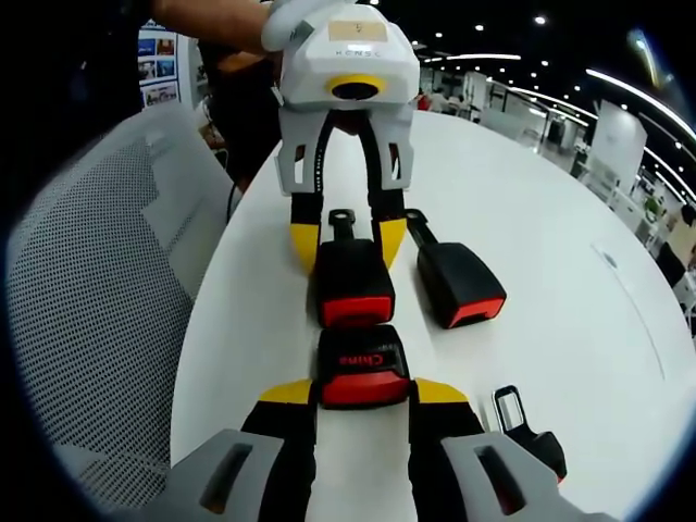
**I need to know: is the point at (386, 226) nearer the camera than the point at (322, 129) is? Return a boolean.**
false

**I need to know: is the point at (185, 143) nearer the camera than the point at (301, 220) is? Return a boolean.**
false

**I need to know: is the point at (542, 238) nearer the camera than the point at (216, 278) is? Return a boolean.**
false

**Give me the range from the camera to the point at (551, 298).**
approximately 0.181 m

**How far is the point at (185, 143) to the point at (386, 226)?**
approximately 0.283 m

